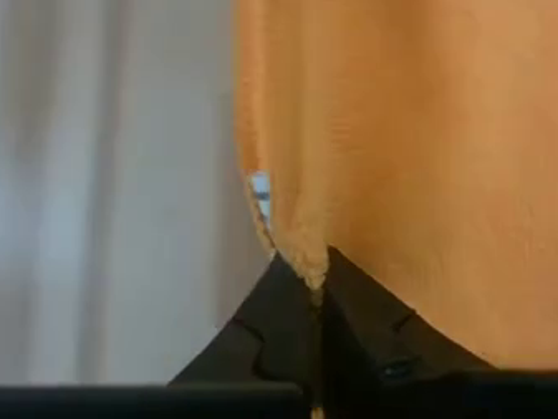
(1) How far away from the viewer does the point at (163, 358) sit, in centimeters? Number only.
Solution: 14.9
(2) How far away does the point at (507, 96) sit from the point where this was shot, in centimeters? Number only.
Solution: 13.1
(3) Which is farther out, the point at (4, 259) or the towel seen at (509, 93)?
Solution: point at (4, 259)
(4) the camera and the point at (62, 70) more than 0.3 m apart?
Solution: No
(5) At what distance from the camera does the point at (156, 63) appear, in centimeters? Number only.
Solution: 16.1
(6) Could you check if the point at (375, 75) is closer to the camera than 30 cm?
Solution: Yes
